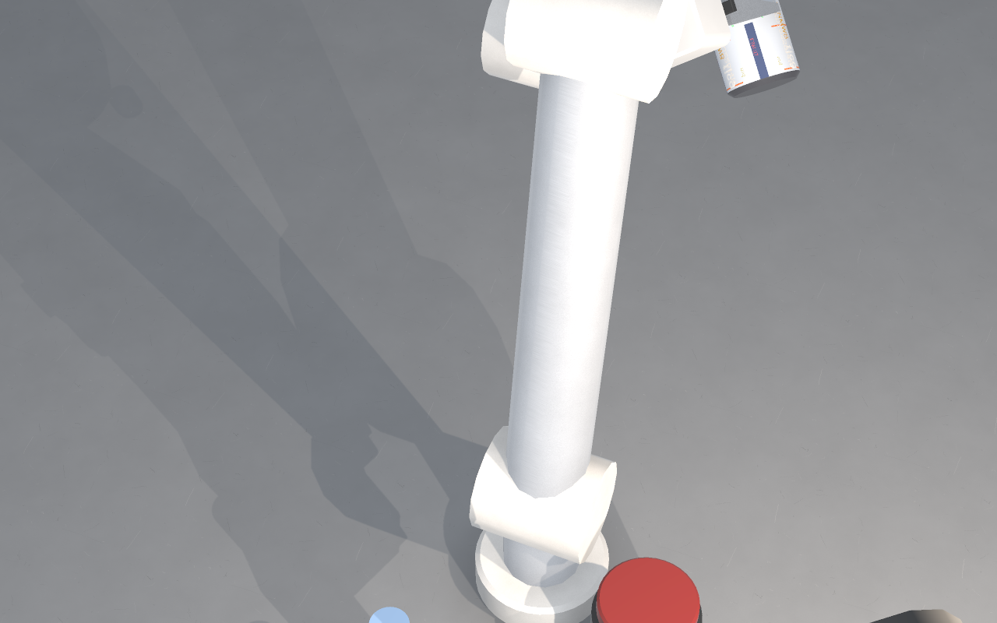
**What's the length of the vector from pixel (974, 300) to pixel (512, 580), in m? Answer in a sentence.**
Pixel (512, 580) lies at a distance from pixel (974, 300) of about 0.54 metres.

**Is pixel (504, 621) nearer the camera than pixel (596, 99), or is it the reverse? Answer in a sentence.**
Of pixel (504, 621) and pixel (596, 99), the lower depth value goes to pixel (596, 99).

**how far away is pixel (537, 126) from the camera in this shot
Report lengths in m. Answer in a sentence.**
The distance from the camera to pixel (537, 126) comes out to 1.09 metres.

**Report the depth value at pixel (512, 580). Report lengths in m. Answer in a sentence.**
In this image, the depth of pixel (512, 580) is roughly 1.36 metres.

**What's the z-distance of pixel (974, 300) from the camera, in m? Answer in a sentence.**
Seen from the camera, pixel (974, 300) lies at a depth of 1.60 metres.

